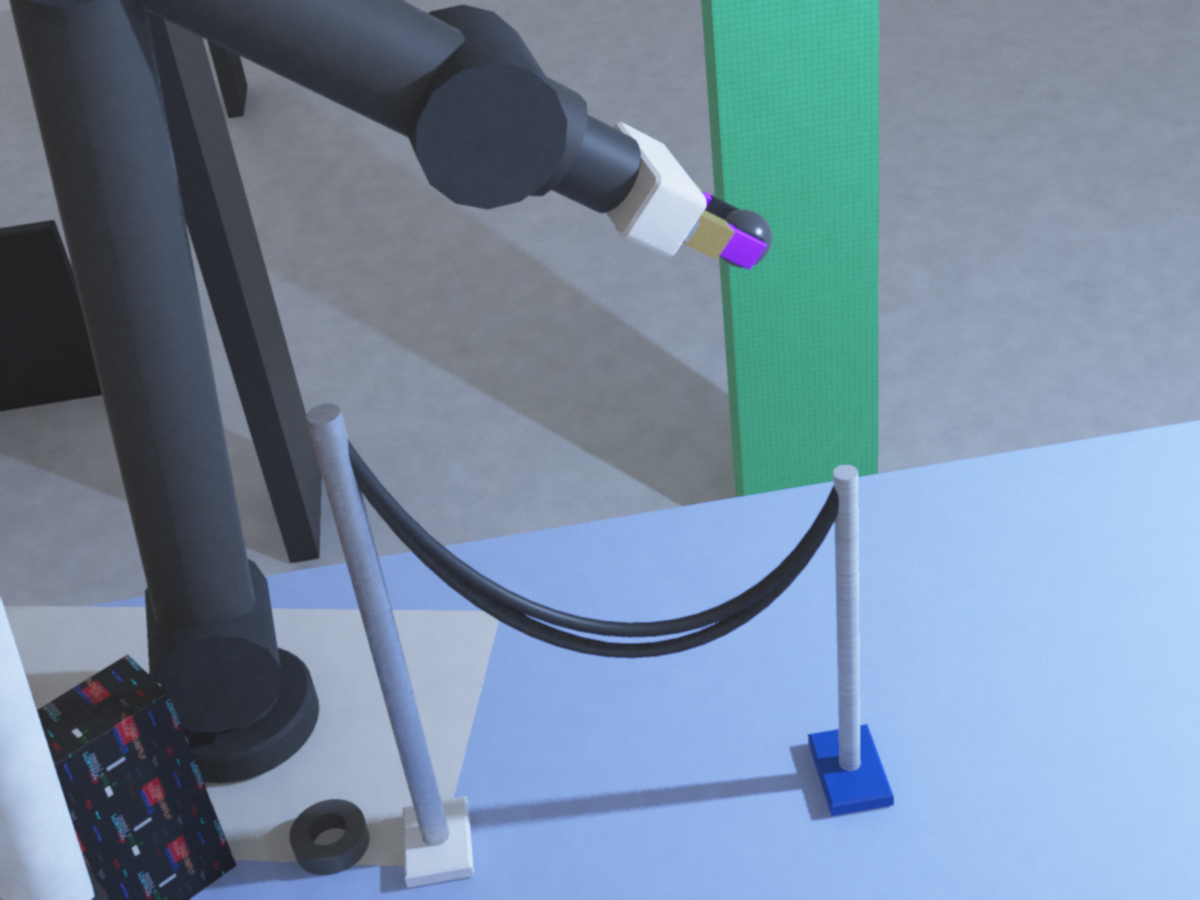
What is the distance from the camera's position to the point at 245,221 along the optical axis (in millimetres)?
2623

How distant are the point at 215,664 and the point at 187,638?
0.034 metres

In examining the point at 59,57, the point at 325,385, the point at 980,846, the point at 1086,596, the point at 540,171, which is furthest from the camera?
the point at 325,385

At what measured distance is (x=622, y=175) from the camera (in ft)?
3.725

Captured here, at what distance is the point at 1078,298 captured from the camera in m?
3.244

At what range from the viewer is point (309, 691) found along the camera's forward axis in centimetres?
136.1

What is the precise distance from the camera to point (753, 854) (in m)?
1.211

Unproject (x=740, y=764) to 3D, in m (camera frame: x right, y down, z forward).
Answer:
(0.117, 0.262, 1.285)

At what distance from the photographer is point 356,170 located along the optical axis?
4.094 meters

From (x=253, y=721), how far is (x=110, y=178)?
0.519m

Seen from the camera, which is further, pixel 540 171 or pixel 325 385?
pixel 325 385

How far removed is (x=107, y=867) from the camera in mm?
1160

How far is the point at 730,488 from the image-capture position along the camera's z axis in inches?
112.87

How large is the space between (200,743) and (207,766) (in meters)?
0.022

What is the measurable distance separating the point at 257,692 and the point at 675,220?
1.730ft

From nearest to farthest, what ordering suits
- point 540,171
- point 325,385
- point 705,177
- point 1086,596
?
point 540,171 < point 1086,596 < point 325,385 < point 705,177

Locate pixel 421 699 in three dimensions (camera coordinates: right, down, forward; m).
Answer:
(-0.160, 0.224, 1.384)

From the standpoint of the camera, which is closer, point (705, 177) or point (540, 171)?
point (540, 171)

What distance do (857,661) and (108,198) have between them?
63.7 centimetres

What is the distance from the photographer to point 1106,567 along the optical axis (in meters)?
1.425

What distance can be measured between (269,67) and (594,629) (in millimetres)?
453

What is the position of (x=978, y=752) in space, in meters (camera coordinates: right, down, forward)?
(0.311, 0.249, 1.268)

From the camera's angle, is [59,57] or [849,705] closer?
[59,57]
